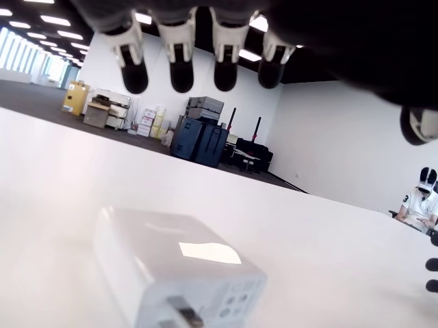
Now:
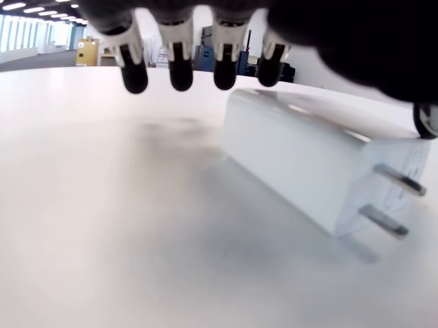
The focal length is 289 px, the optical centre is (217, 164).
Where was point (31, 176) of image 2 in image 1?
out of view
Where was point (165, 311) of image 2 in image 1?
out of view
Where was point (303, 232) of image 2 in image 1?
out of view
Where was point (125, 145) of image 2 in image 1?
[48, 232]
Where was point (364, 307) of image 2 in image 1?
out of view
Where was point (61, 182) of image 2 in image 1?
out of view
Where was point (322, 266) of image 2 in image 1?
out of view
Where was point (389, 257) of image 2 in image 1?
out of view
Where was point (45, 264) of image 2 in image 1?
out of view
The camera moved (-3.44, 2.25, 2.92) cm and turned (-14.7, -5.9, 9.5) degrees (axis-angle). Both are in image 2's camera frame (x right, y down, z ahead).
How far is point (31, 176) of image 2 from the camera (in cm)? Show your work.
Match in image 1: out of view, so can't triangulate
Estimated depth ≈ 7.8 cm
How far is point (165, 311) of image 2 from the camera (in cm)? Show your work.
Match in image 1: out of view, so can't triangulate
Estimated depth ≈ 4.5 cm
